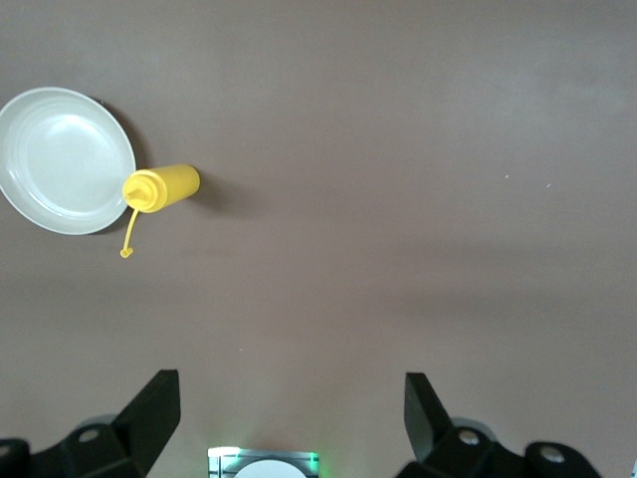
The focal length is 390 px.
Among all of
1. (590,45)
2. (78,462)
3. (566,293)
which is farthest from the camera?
(566,293)

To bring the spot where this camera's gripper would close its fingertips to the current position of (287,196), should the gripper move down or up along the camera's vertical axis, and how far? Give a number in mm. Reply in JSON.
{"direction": "up", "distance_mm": 123}

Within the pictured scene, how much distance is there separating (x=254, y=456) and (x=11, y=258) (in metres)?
0.513

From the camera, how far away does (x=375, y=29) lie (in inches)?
19.91

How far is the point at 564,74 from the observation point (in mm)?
520

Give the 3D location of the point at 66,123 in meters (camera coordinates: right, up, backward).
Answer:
(-0.354, 0.162, -0.530)

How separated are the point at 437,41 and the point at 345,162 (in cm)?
20.0

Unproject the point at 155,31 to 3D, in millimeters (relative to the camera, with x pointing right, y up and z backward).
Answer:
(-219, 277, -506)

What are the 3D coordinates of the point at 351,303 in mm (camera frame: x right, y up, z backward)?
(48, -98, -604)

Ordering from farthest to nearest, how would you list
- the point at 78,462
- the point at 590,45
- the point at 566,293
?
the point at 566,293 > the point at 590,45 > the point at 78,462

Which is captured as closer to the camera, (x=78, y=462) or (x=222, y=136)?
(x=78, y=462)

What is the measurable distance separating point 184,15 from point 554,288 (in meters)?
0.666

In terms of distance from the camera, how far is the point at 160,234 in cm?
57.6

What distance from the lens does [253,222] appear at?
0.570 m

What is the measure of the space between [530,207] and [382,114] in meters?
0.259

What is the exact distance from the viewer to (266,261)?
0.585 meters

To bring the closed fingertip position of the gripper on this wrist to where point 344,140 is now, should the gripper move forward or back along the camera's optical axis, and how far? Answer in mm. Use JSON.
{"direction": "forward", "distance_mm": 376}

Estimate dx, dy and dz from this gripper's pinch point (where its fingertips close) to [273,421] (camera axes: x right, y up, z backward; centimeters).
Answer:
(-7.1, -25.2, -49.7)

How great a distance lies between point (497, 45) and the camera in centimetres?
51.1

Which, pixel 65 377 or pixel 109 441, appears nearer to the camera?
pixel 109 441

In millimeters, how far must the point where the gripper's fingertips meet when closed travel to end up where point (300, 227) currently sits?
415

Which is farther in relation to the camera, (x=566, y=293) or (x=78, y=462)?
(x=566, y=293)

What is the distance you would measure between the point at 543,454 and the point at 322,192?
0.482 meters

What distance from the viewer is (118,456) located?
0.318ft

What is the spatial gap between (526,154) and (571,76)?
0.116m

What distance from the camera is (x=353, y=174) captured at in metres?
0.552

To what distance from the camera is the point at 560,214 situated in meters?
0.569
